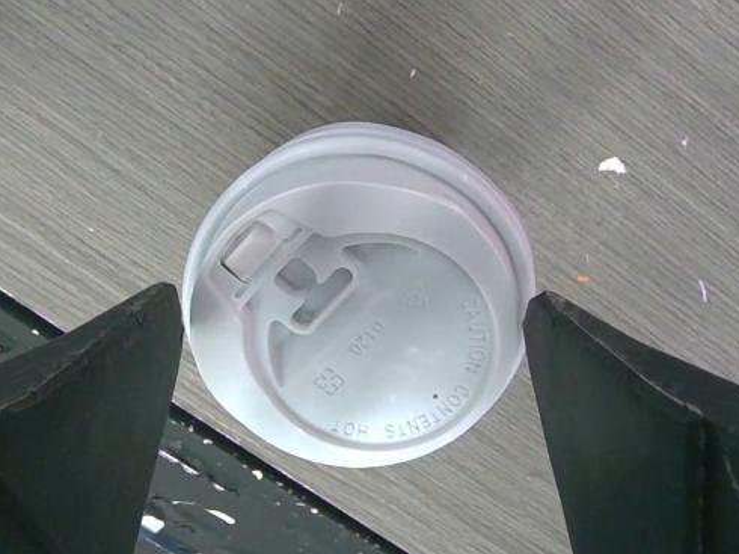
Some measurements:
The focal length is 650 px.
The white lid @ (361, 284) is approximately 8.5 cm in width.
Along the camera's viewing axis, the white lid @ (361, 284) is 14.9 cm out.
